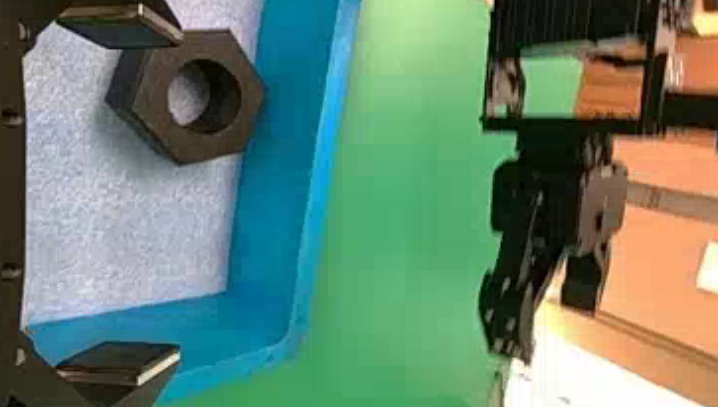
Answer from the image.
The blue bin at (323, 153) and the spot at pixel (568, 392) differ in depth, and the closer of them is the blue bin at (323, 153).
Along the camera's viewing axis, the nut at (192, 97) is 0.33 m out.
Comparing the spot at pixel (681, 222) and the spot at pixel (566, 398), the smaller distance from the camera belongs to the spot at pixel (566, 398).
In this image, the depth of the spot at pixel (641, 307) is roughly 1.98 m.
